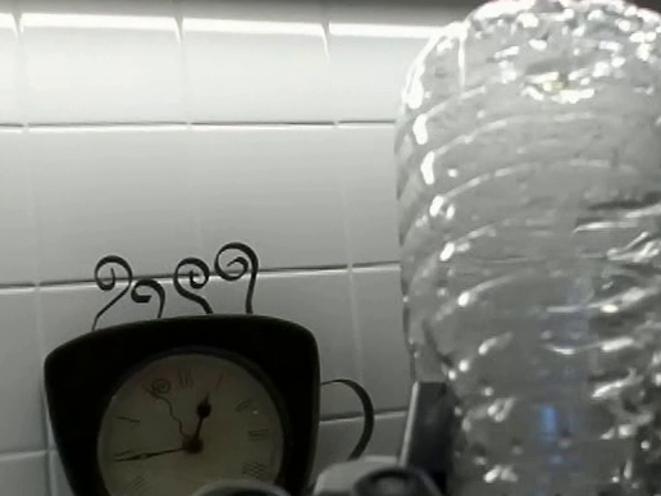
camera-to-spot at column 434, row 449 distance ... 5.4 in
depth reading for the spot at column 194, row 85 ... 29.1 in
farther one between the spot at column 292, row 144 and the spot at column 156, row 486 ... The spot at column 292, row 144
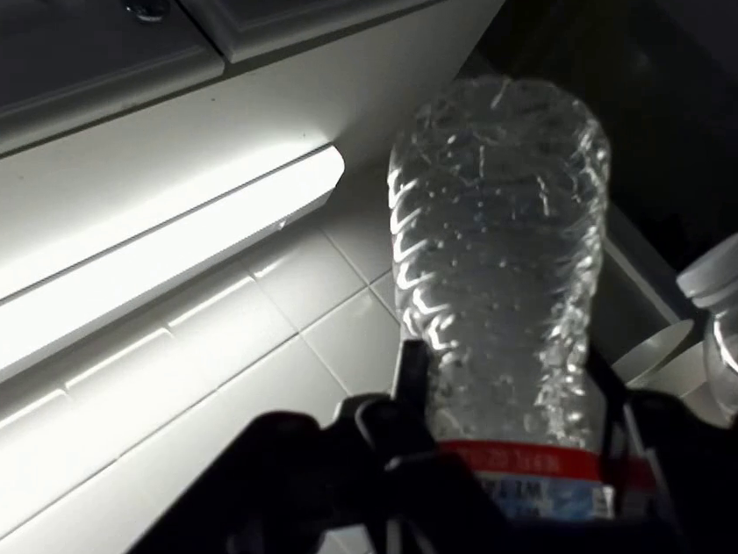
camera-to-bottle @ column 497, row 239 distance ... 5.6 in
depth reading for the spot at column 24, row 483 ... 23.1 in
farther one between the spot at column 107, row 456 and the spot at column 198, row 42 ... The spot at column 107, row 456
